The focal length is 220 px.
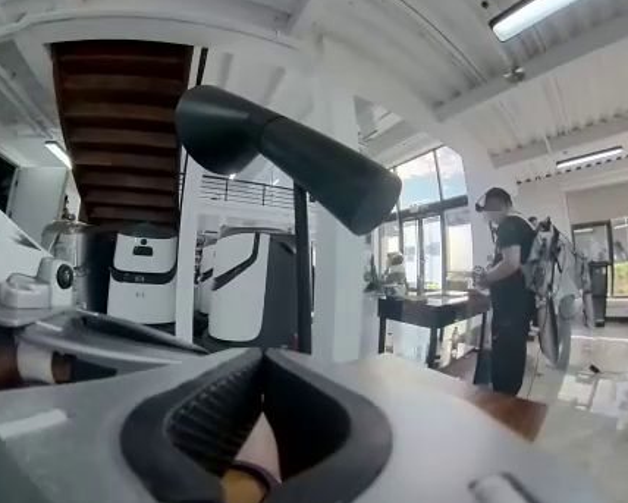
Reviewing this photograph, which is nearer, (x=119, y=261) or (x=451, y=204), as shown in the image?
(x=119, y=261)

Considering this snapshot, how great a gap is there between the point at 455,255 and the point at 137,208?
7209 millimetres

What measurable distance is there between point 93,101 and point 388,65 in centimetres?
284.7

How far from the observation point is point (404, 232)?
7.378m

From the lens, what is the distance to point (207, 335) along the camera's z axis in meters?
1.478

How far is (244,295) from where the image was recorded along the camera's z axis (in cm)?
145.4

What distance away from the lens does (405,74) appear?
1816 millimetres

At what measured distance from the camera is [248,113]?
0.629 ft

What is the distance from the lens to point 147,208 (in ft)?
7.489

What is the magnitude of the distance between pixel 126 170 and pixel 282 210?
5.083 metres

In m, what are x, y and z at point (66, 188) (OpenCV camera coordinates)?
(-3.385, -0.869, 1.831)

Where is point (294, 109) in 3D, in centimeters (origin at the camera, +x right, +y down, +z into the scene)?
(-43.2, -404.5, 560.5)

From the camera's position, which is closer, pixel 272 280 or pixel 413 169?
pixel 272 280

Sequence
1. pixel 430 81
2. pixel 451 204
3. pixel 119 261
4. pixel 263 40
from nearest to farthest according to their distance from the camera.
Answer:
pixel 263 40
pixel 119 261
pixel 430 81
pixel 451 204

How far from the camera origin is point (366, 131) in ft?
20.409

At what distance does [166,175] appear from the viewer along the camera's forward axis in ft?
6.724

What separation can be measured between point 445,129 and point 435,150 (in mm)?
4707

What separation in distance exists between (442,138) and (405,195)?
16.404 ft

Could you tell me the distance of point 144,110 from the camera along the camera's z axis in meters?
1.429

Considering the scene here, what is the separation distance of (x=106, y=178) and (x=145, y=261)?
1325 mm

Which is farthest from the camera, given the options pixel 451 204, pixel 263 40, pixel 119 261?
pixel 451 204

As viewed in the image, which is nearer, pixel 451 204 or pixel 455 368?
pixel 455 368

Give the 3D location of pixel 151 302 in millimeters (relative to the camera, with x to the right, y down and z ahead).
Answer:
(-1280, 436, 1457)
